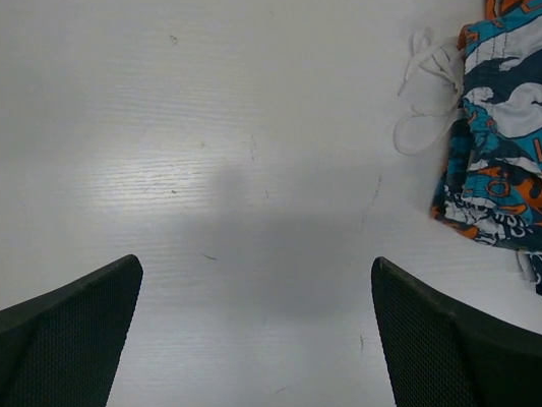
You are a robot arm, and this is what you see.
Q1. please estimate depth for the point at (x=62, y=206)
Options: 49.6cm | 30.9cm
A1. 30.9cm

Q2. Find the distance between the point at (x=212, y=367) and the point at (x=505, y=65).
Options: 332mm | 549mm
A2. 332mm

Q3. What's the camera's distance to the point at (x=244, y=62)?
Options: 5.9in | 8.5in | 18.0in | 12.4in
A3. 12.4in

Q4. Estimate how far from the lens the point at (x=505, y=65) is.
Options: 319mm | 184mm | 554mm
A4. 319mm

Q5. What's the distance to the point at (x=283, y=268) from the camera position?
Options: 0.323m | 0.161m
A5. 0.323m

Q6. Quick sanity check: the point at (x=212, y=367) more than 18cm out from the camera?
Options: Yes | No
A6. Yes

